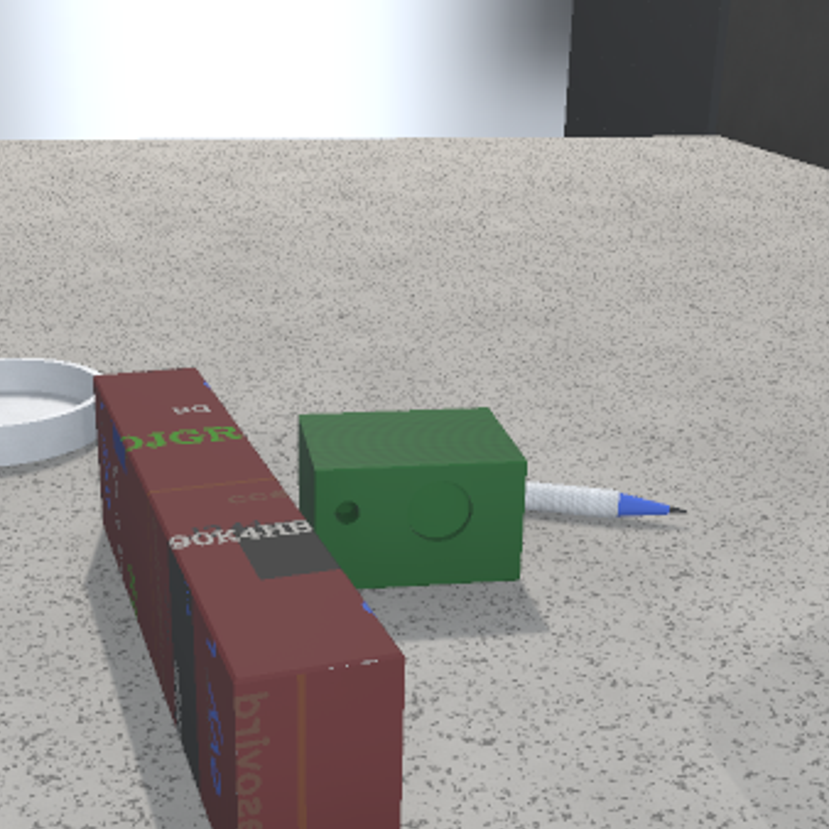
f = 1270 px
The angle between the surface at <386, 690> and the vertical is 0 degrees.
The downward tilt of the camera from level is 19 degrees.
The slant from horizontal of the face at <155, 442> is 0 degrees.
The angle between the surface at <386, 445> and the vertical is 90 degrees.
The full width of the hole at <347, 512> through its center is 0.8 centimeters.
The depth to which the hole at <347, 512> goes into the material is 0.9 centimeters.
